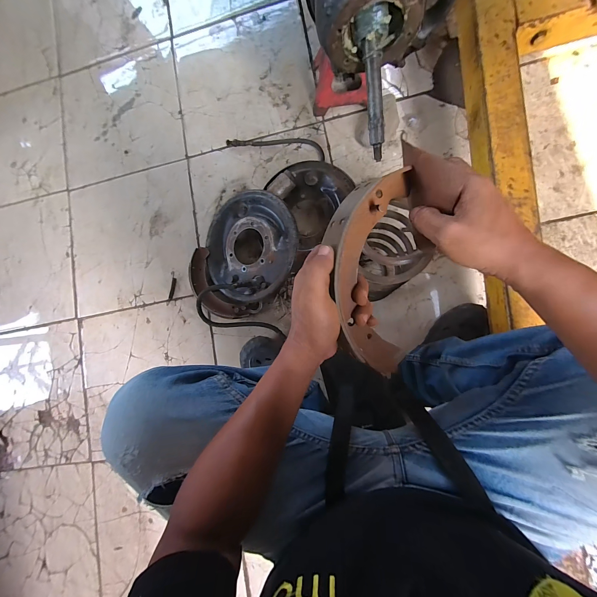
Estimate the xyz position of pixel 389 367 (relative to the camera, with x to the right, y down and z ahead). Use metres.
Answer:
(0.107, 0.082, 0.321)

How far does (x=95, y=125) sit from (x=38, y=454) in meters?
0.978

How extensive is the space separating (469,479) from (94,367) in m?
0.915

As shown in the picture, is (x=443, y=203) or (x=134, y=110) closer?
(x=443, y=203)

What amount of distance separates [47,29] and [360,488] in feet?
5.002

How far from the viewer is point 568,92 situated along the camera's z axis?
0.669 meters

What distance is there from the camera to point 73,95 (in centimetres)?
85.2

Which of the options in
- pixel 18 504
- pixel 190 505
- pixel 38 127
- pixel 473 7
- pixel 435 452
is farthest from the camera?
pixel 38 127

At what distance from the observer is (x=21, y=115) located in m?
0.866

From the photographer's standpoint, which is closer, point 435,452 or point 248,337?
point 435,452

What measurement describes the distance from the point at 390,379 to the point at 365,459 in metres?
0.321

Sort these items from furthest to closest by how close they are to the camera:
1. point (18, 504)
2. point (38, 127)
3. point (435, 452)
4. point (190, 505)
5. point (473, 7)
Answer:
point (38, 127) > point (18, 504) > point (473, 7) > point (435, 452) > point (190, 505)

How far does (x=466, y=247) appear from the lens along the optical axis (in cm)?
24.2

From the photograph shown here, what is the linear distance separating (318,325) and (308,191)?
1.688ft

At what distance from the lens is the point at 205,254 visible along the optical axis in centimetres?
74.1

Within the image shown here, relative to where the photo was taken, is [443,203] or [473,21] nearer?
[443,203]

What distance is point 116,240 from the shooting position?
2.643ft

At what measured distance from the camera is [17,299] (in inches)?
32.90

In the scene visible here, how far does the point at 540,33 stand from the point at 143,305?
1.104 m

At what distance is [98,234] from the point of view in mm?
822

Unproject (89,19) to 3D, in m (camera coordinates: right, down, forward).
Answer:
(-0.665, -0.887, 0.868)

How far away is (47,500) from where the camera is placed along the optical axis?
2.446ft

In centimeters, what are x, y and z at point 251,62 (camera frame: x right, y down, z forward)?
(-13.5, -67.4, 77.8)
